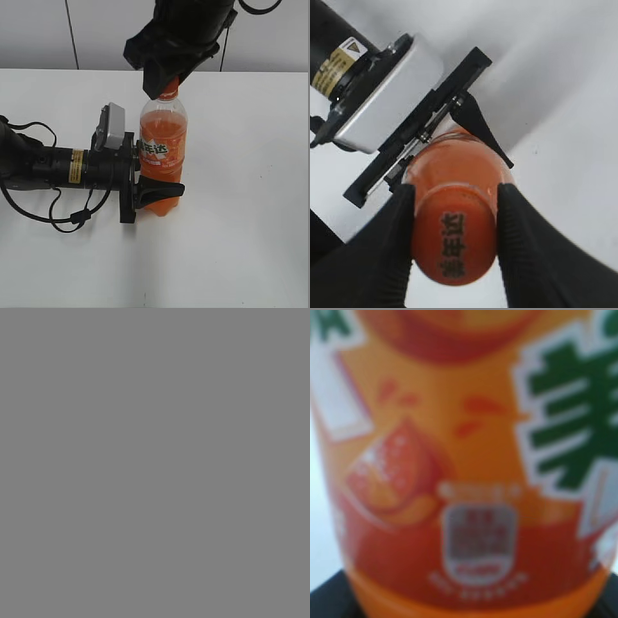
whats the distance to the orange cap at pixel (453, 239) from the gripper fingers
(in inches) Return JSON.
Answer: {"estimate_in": 0.7}
